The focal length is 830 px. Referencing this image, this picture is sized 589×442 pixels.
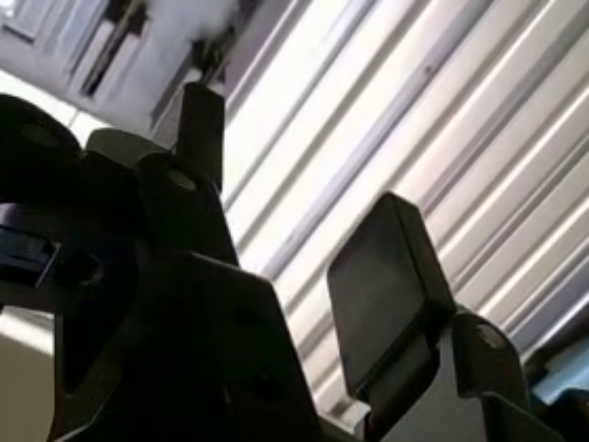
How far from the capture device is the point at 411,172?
1.201 feet

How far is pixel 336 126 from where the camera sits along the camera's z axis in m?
0.351

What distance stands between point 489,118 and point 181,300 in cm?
28.7

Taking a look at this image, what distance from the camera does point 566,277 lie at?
1.326 ft

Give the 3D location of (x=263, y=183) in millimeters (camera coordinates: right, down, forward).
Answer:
(-14, -17, 365)

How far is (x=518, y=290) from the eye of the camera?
0.405 meters

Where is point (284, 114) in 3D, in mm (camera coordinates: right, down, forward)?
(-5, -45, 347)

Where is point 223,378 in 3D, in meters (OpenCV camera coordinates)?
(-0.007, 0.015, 0.077)

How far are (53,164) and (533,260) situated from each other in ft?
1.076

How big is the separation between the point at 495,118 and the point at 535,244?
7.2 cm

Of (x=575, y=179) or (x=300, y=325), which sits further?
(x=300, y=325)

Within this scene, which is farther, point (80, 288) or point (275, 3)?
point (275, 3)

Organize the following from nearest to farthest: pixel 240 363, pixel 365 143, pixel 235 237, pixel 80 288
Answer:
pixel 240 363 < pixel 80 288 < pixel 365 143 < pixel 235 237

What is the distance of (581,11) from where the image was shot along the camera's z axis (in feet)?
1.088

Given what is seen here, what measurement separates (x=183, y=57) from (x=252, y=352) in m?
0.254

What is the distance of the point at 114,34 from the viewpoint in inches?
11.98

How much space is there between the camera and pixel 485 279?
400mm

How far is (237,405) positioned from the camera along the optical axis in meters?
0.075

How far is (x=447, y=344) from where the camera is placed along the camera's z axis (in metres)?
0.114

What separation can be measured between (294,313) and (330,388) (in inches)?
2.05

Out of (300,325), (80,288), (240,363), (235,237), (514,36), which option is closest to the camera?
(240,363)

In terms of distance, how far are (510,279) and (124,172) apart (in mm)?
321
